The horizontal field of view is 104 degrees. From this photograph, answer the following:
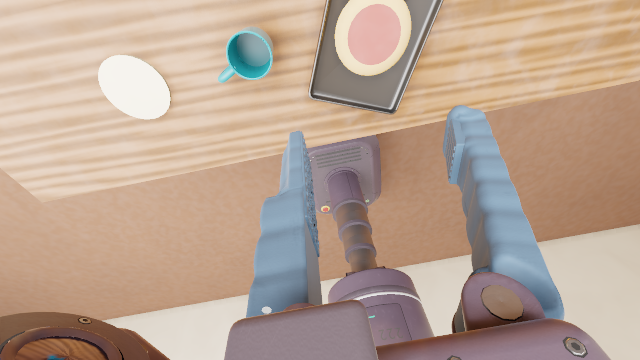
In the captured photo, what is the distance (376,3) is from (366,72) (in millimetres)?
92

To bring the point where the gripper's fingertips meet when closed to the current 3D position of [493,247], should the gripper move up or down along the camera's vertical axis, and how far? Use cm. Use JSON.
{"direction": "down", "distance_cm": 4.9}

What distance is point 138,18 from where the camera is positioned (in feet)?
1.148

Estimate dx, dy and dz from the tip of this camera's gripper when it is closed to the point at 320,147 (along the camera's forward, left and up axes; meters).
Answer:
(1.010, -0.012, 0.131)

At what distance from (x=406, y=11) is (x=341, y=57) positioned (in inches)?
4.27

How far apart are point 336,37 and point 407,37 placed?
10.8 cm

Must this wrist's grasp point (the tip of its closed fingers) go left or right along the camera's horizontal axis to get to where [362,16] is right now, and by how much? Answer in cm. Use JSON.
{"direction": "right", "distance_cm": 7.0}

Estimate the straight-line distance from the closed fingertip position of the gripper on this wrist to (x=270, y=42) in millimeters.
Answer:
236

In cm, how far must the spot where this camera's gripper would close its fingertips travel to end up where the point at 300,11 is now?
26.8

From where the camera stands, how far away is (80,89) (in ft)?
1.308

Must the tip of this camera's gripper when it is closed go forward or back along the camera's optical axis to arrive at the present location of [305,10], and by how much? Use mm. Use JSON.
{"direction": "forward", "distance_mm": 158}

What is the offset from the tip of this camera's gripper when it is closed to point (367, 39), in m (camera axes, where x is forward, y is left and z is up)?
(0.175, -0.081, 0.185)

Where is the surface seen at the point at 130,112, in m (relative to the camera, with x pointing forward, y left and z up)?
(0.422, 0.315, 0.112)

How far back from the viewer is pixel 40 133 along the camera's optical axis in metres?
0.436

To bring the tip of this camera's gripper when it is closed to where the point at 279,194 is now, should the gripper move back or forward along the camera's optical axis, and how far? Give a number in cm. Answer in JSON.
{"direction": "back", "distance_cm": 6.4}

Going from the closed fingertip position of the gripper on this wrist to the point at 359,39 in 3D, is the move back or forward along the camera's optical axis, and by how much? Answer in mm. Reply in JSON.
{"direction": "forward", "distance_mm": 175}

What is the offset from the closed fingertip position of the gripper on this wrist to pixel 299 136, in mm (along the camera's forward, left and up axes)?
(-19, 5, 7)

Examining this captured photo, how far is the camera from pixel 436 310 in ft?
6.317

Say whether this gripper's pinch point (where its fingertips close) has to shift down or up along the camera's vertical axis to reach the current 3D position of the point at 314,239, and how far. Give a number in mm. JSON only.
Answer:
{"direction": "down", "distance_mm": 55}

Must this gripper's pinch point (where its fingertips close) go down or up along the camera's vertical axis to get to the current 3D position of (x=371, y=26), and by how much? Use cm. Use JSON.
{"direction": "up", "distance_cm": 19.8}
